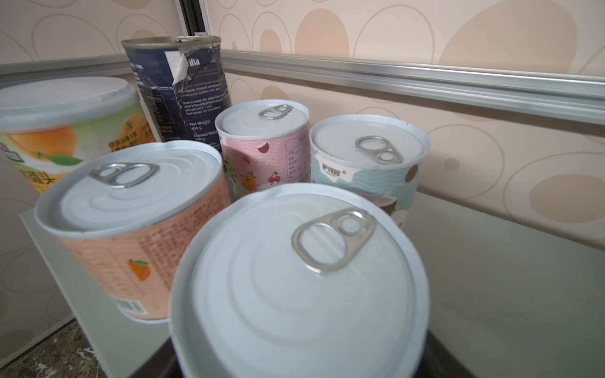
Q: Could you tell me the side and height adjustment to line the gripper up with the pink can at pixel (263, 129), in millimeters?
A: 26 mm left, 53 mm up
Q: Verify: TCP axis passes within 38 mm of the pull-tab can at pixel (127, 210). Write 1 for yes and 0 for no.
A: 0
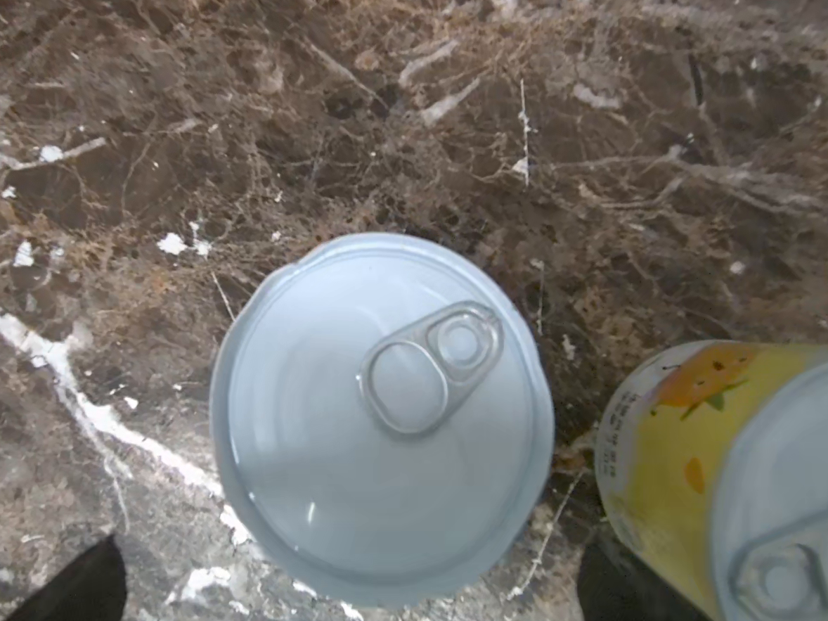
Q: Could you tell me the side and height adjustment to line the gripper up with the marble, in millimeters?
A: 125 mm left, 67 mm up
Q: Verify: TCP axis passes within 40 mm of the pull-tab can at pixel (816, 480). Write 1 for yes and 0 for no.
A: 0
